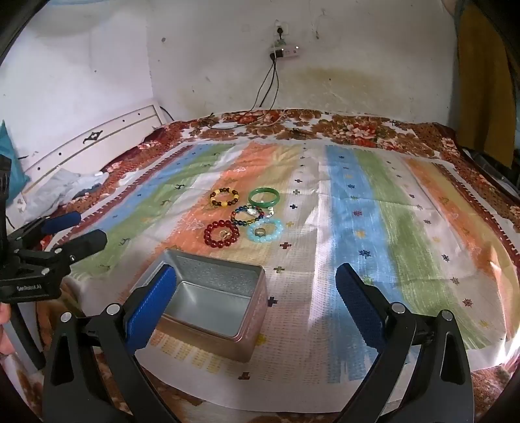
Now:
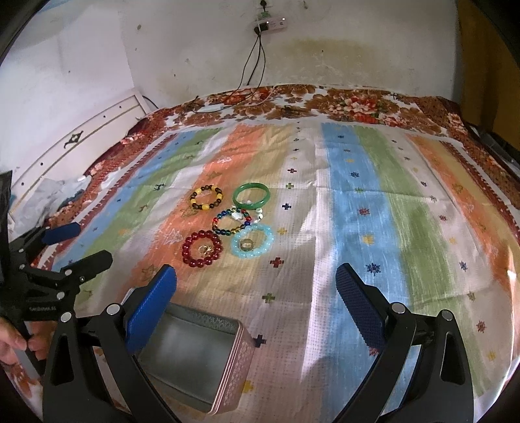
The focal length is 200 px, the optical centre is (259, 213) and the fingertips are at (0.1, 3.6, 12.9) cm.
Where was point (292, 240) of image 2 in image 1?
[297, 231]
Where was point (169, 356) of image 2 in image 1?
[192, 309]
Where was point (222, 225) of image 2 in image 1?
[239, 218]
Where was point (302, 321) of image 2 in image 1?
[307, 285]
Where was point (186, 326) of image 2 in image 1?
[206, 291]
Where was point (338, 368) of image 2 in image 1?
[339, 323]
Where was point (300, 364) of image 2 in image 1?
[306, 317]
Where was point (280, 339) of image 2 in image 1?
[290, 299]
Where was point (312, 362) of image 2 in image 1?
[317, 318]
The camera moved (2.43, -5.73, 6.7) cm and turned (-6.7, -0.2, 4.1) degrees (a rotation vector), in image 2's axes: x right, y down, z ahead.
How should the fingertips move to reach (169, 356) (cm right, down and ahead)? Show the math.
In image 1: (192, 309)
Lens distortion: too large to triangulate
Depth by eye ≈ 18.0 cm
Right of the camera ≈ -11.0 cm
Down from the camera ≈ 17.5 cm
Offset = (right, down, depth) - fingertips = (-11.0, 17.5, 18.0) - (0.1, 3.6, 12.9) = (-11.1, 13.9, 5.1) cm
If I closed now, would that point be between the fingertips? no
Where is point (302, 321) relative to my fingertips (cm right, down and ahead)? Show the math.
In image 1: (307, 285)
Lens distortion: too large to triangulate
Depth by eye ≈ 19.7 cm
Right of the camera ≈ 4.8 cm
Down from the camera ≈ 12.1 cm
Offset = (right, down, depth) - fingertips = (4.8, 12.1, 19.7) - (0.1, 3.6, 12.9) = (4.7, 8.5, 6.8) cm
If I closed now, would that point be between the fingertips? no
